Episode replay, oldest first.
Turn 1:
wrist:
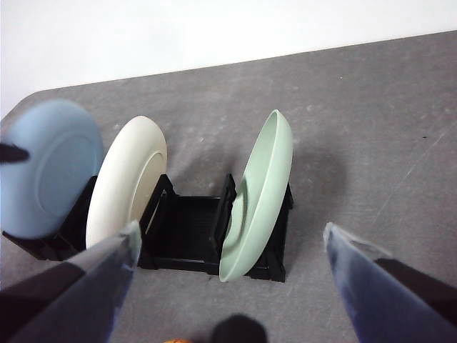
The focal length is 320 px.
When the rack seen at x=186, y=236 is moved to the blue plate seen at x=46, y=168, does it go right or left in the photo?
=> left
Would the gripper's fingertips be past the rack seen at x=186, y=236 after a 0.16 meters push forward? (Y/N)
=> N.
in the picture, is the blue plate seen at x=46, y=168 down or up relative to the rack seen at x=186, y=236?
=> up
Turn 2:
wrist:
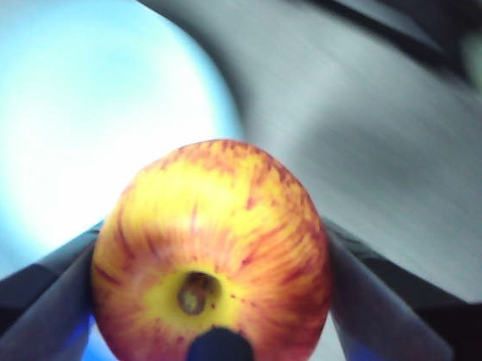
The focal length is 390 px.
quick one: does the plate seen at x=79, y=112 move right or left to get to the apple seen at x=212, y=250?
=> right
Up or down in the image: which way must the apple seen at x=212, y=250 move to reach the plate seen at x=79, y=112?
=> up
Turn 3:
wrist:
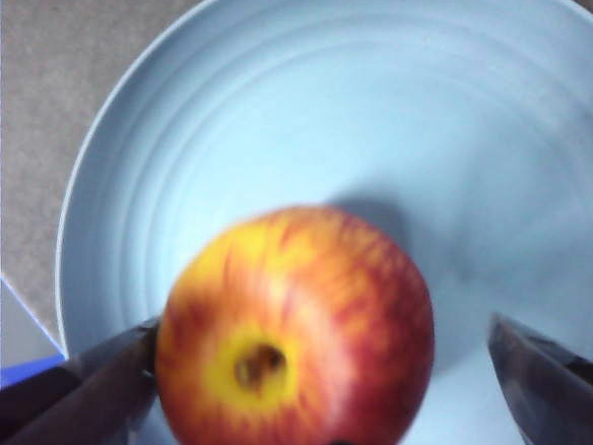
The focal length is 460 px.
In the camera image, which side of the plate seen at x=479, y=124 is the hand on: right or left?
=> left
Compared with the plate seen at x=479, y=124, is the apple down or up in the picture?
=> down
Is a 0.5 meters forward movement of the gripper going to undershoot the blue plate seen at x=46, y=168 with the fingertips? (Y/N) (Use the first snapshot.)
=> N.
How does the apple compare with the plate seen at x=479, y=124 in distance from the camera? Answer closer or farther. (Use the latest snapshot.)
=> closer
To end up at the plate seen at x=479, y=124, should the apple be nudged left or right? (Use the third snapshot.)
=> right
